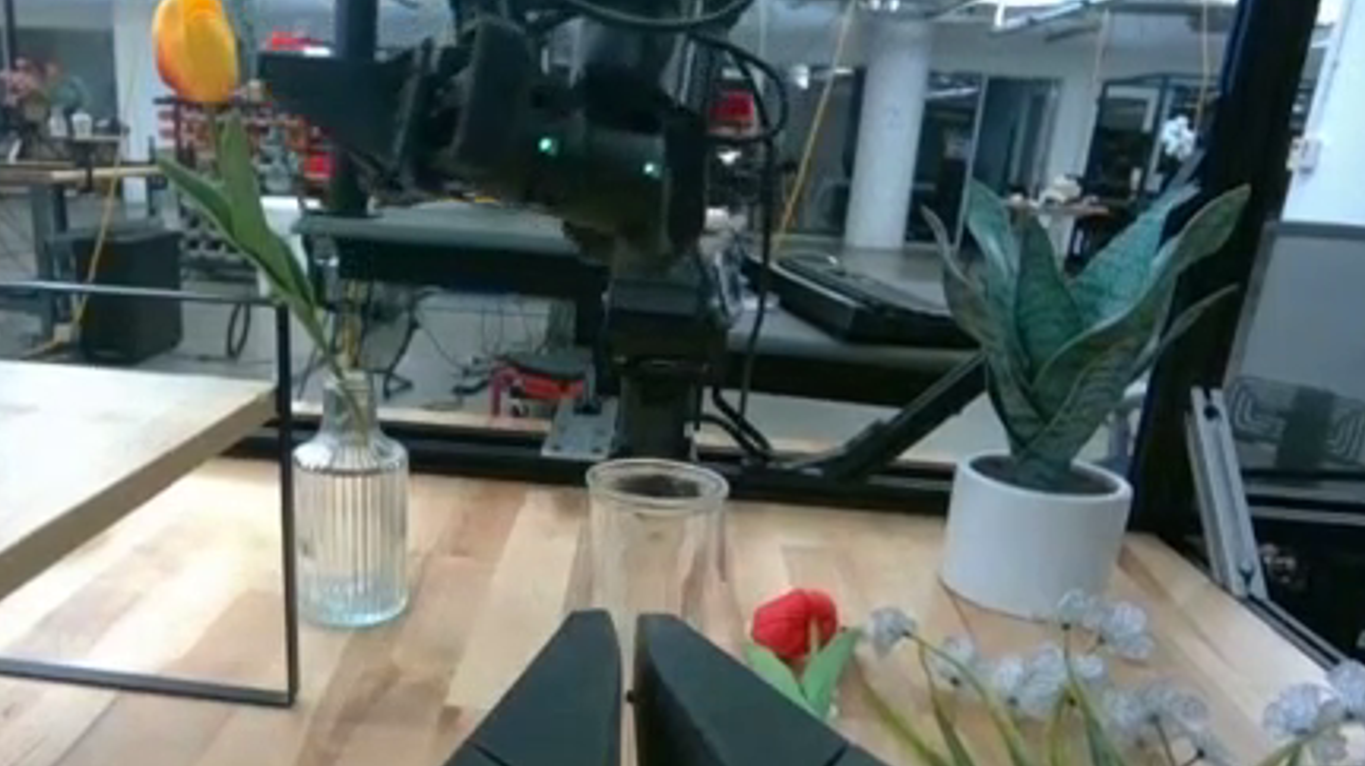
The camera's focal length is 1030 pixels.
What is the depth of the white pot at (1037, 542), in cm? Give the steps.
Actual span ≈ 7.4 cm
Edge pixels: (1024, 616), (1042, 491)
Apparent span = √((1042 - 1024)² + (616 - 491)²) = 126 px
Distance = focal length · actual span / apparent span = 1030 · 7.4 / 126 = 60.5 cm
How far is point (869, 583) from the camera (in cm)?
61.6
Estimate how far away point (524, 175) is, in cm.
45.4
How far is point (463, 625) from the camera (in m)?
0.539
